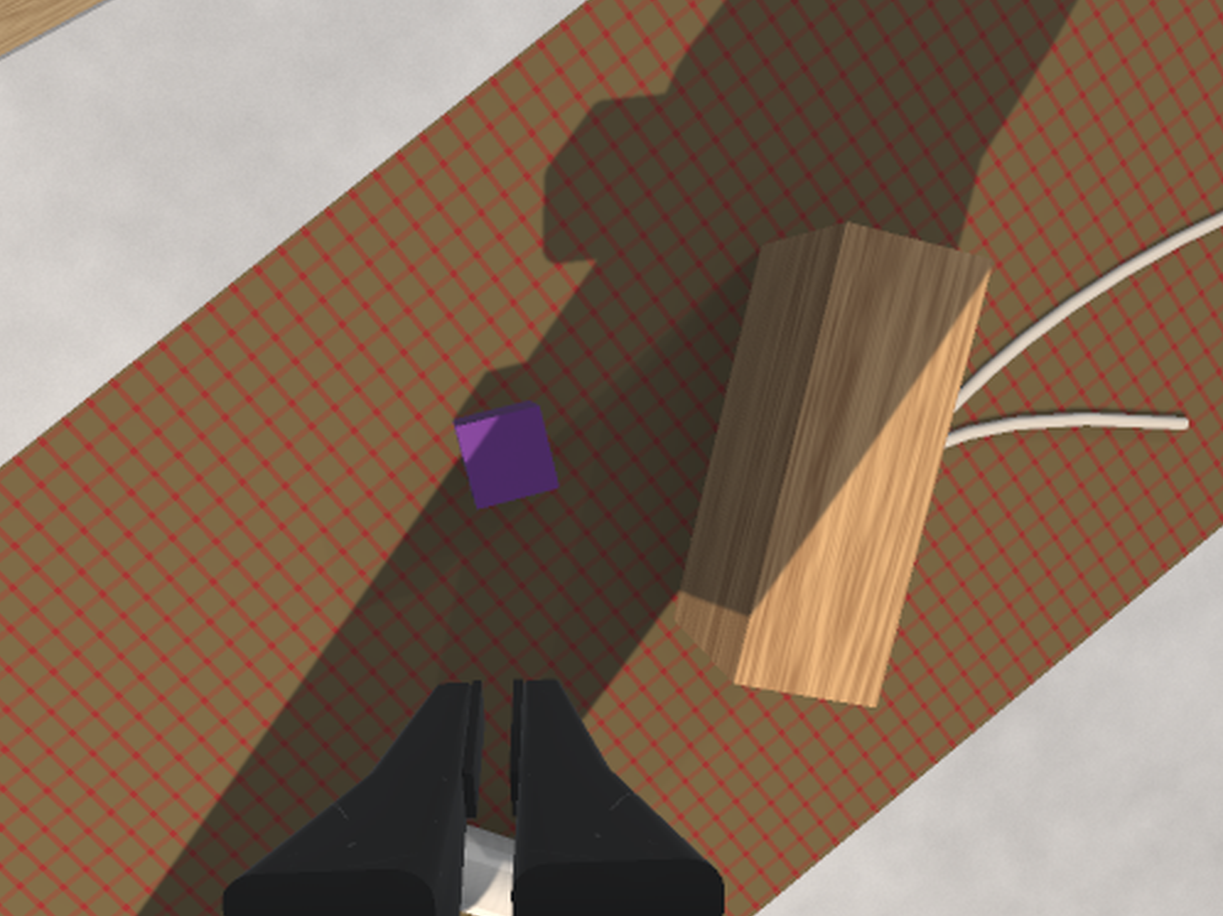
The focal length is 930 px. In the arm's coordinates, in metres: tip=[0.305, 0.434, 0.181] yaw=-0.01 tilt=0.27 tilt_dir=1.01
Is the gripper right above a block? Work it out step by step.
Block: pixel (507, 453)
Going straight down, the gripper lands at: (462, 542)
Error right in the picture ≈ 0.014 m
Error up in the picture ≈ 0.032 m
Picture right, in the arm's axes = (cos(yaw), sin(yaw)) = (cos(-0.01), sin(-0.01)) = (1.000, -0.010)
Picture up, in the arm's axes = (-sin(yaw), cos(yaw)) = (0.010, 1.000)
Move = error right × picture right + error up × picture up = 0.014 × (1.000, -0.010) + 0.032 × (0.010, 1.000) = (0.014, 0.032) m
Goal = tip + move = (0.305, 0.434) + (0.014, 0.032) = (0.319, 0.466) m
Length of the move = √(0.014² + 0.032²) = 0.035 m
Lined up (within 0.02 m)? 0.035 ≥ 0.02, so no
